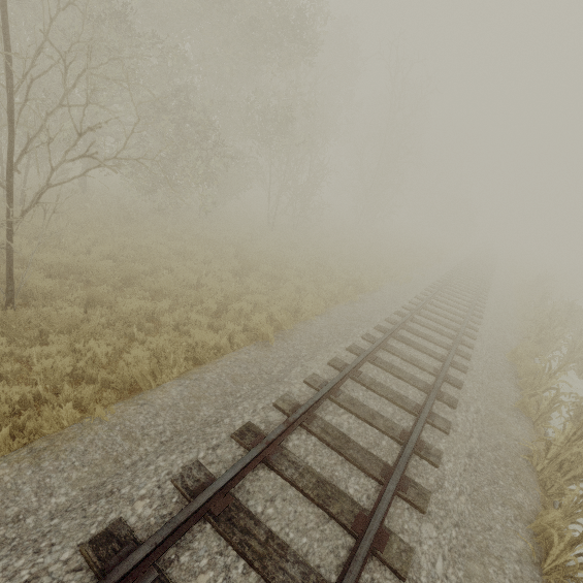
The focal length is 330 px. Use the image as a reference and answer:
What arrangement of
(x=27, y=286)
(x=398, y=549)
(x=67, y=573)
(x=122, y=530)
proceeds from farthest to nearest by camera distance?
(x=27, y=286)
(x=398, y=549)
(x=122, y=530)
(x=67, y=573)

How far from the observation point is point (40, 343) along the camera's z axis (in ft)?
19.9

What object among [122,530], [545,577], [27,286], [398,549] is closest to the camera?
[122,530]

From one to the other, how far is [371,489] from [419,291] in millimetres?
11638

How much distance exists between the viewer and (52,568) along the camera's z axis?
8.70 ft

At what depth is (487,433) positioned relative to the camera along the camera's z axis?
6.51 m

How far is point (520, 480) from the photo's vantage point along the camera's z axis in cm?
561

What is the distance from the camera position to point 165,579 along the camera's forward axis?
9.10 ft

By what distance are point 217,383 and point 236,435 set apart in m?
1.37

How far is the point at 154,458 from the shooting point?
3929 mm

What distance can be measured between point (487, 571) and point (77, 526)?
4.58m

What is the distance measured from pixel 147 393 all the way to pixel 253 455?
2.16 metres

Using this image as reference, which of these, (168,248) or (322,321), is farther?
(168,248)

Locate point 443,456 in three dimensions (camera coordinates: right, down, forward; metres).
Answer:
(2.42, 2.66, 5.33)

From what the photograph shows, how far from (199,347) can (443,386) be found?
17.7 ft

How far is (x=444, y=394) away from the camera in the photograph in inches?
275

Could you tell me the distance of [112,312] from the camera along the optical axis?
714 cm

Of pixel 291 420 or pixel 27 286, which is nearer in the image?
pixel 291 420

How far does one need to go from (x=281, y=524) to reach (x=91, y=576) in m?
1.82

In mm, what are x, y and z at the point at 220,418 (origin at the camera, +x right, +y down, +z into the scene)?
(-1063, 1889, 4808)

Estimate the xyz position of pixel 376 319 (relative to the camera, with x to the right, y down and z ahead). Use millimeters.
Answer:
(2567, 868, 10187)

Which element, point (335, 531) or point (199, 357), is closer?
point (335, 531)
